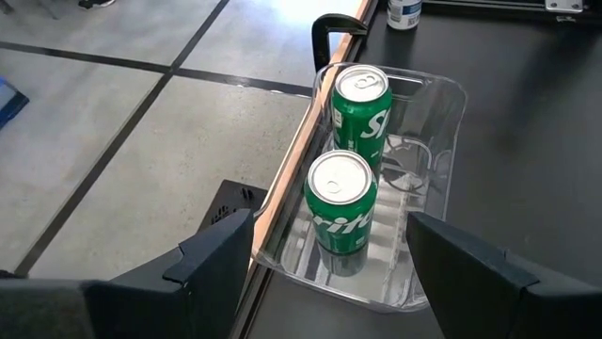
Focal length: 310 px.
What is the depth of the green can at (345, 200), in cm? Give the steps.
True size ≈ 5.8 cm
Edges: (311, 210), (376, 192)
Size in the image = √((376 − 311)² + (210 − 192)²) = 67 px
Distance = focal length × true size / size in the image = 310 × 5.8 / 67 = 26.8 cm
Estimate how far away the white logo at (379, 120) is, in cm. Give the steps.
True size ≈ 3.4 cm
Edges: (369, 137), (386, 110)
Size in the image = √((386 − 369)² + (137 − 110)²) = 32 px
Distance = focal length × true size / size in the image = 310 × 3.4 / 32 = 32.9 cm
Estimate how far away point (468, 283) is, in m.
0.07
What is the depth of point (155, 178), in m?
1.48
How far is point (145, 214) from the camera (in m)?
1.39
